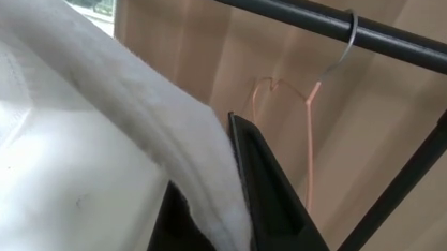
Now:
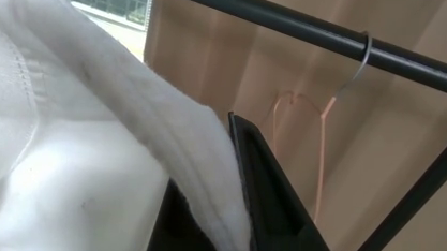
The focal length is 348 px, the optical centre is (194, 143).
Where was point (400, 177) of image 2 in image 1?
[382, 157]
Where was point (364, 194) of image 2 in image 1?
[348, 177]
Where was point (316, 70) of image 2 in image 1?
[295, 53]
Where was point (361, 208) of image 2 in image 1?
[345, 191]
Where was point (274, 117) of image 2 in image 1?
[253, 104]
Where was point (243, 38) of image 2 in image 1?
[218, 23]
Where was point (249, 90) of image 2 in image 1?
[226, 78]
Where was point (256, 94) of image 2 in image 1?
[234, 82]
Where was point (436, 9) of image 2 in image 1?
out of view
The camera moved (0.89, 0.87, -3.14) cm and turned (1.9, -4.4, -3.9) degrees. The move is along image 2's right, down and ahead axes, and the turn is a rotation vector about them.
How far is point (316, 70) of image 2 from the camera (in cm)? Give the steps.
Same point in image 1: (295, 53)
Lens distortion: small
With the camera's turn undone = (295, 53) rotated by (-1.9, 4.4, 3.9) degrees = (329, 71)
Parallax in x = 329 - 316 = 13 px
Pixels from centre = 329 - 194 = 135 px
Depth = (focal length * move right - pixels from centre * move ahead) / parallax = (348 * 0.89 - 135 * (-3.14)) / 13 = (309.72 - (-423.9)) / 13 = 733.62 / 13 = 56.4 cm
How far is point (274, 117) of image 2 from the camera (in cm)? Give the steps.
Same point in image 1: (253, 104)
Lens distortion: small
With the camera's turn undone = (253, 104) rotated by (-1.9, 4.4, 3.9) degrees = (283, 120)
Parallax in x = 283 - 274 = 9 px, too small to triangulate
Estimated depth ~ 64.4 cm
